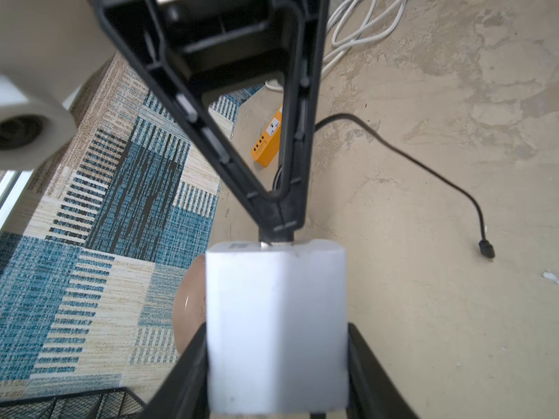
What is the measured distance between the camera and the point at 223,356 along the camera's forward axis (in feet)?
0.249

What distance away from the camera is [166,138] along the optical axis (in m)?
0.629

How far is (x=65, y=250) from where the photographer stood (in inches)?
18.50

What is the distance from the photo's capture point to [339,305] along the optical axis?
77 mm

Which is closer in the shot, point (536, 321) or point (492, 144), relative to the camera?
point (536, 321)

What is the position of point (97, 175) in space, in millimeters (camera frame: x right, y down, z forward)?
(-403, -71, 520)

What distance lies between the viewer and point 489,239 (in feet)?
0.700

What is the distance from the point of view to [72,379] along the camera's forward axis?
45.1cm

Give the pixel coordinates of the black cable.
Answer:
(409, 159)

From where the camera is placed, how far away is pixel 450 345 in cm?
21.1

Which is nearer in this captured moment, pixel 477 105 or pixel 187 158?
pixel 477 105

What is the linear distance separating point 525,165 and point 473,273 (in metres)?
0.103

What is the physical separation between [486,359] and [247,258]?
23.4cm

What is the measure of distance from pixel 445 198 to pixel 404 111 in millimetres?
134

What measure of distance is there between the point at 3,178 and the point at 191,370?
1.917 feet

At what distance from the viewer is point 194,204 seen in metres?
0.647

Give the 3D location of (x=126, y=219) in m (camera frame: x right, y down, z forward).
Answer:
(-0.350, 0.022, 0.543)

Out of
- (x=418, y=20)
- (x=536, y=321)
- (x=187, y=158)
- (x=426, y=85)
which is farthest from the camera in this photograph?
(x=187, y=158)
